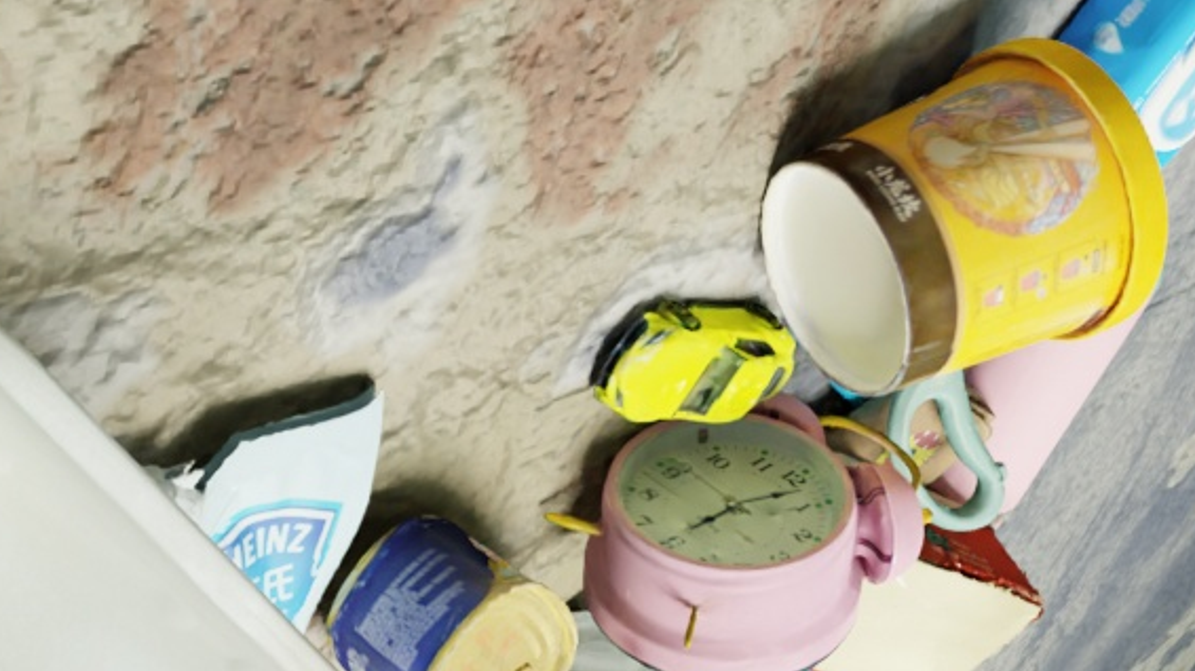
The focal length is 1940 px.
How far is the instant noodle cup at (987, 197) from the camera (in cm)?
74.0
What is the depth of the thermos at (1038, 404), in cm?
98.8
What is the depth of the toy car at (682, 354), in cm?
76.6
